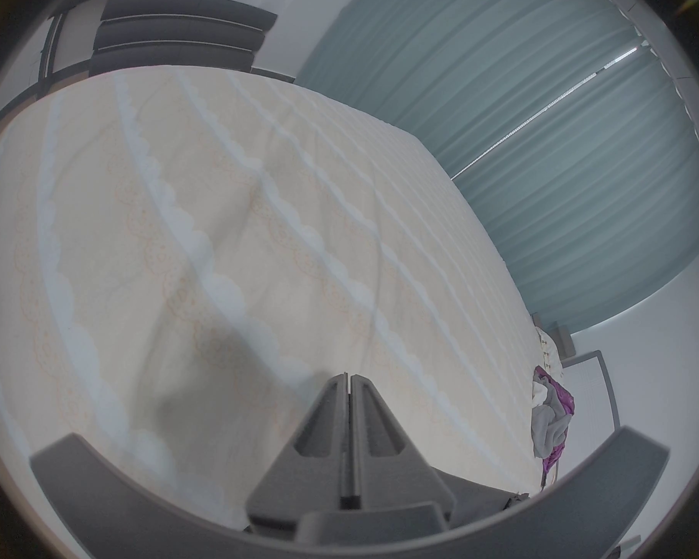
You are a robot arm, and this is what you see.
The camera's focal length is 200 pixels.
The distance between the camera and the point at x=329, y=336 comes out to 13 centimetres.
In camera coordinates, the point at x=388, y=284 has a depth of 19 centimetres.
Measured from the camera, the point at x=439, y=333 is 21 centimetres away.
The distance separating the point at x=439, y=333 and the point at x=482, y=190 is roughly 133 centimetres.
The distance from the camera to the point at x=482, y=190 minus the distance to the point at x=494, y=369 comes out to 80 centimetres.
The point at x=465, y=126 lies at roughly 94 centimetres from the camera.
